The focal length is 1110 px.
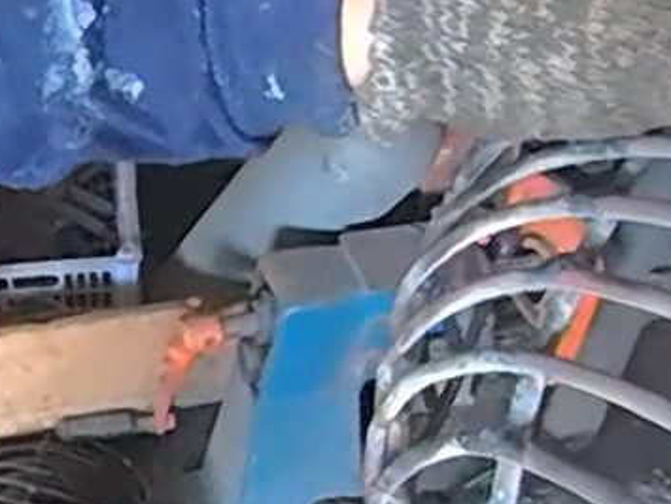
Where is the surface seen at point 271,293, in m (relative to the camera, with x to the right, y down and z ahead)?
(-0.067, 0.043, 1.150)

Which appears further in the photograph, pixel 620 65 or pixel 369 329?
pixel 369 329

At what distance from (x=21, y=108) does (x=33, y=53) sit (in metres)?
0.023

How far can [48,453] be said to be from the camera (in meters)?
1.319

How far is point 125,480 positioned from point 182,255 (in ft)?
0.950

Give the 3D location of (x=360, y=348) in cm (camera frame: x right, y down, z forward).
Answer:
(2.6, 10.2, 117.5)

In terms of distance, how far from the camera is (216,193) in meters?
1.328

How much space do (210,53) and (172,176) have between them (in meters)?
1.101

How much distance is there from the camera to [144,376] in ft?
4.339

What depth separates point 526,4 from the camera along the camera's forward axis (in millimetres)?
245

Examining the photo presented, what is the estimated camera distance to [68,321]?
1264 millimetres

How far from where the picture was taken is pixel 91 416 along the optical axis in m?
1.344

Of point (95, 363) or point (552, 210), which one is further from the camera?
point (95, 363)

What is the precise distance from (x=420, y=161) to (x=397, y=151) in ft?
0.098

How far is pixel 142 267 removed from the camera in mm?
1397

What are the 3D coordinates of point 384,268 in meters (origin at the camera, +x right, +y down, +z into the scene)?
(0.051, 0.018, 1.147)

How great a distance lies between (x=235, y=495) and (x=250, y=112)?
110.7 cm

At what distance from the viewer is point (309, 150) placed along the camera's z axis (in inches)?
44.59

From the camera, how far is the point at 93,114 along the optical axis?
289 mm

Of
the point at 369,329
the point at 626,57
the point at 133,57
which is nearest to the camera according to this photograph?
the point at 626,57

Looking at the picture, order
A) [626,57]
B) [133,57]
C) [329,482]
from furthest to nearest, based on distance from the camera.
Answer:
[329,482], [133,57], [626,57]

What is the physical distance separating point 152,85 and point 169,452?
1154mm
